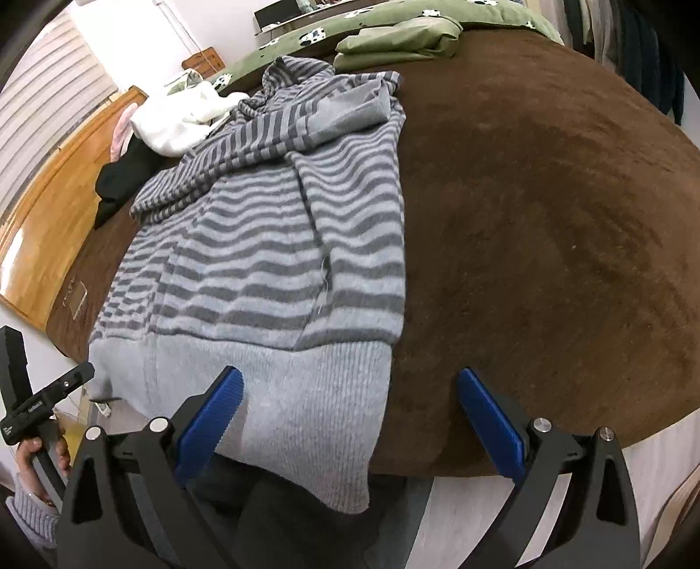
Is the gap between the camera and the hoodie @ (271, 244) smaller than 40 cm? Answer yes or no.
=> yes
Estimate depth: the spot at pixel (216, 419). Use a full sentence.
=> By my estimate, the spot at pixel (216, 419) is 8.2 cm from the camera.
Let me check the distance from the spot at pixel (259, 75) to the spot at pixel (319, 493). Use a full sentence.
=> The real-world distance between the spot at pixel (259, 75) and the spot at pixel (319, 493) is approximately 105.3 cm.
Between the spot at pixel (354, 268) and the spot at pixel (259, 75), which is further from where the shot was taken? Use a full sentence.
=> Between the spot at pixel (259, 75) and the spot at pixel (354, 268), the object deeper in the scene is the spot at pixel (259, 75).
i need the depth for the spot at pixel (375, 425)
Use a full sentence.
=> The spot at pixel (375, 425) sits 9.7 cm from the camera.
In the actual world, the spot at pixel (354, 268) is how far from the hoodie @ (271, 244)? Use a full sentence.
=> The spot at pixel (354, 268) and the hoodie @ (271, 244) are 7.6 cm apart.
